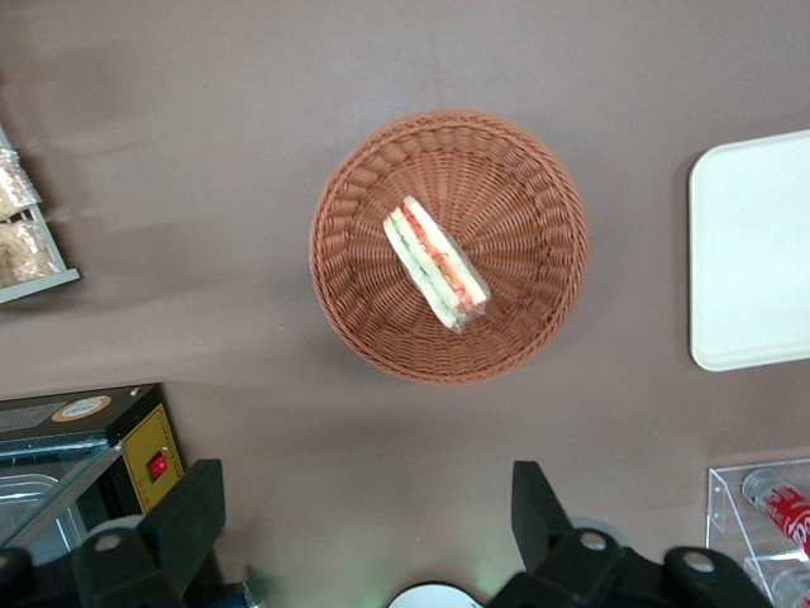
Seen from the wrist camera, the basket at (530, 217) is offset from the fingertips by one hundred fifty millimetres right.
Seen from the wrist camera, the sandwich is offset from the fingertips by forty-two millimetres right.
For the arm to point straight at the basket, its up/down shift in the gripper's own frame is ninety-one millimetres up.
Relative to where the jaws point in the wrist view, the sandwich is forty-four millimetres up.
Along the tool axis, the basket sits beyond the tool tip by four hundred one millimetres.
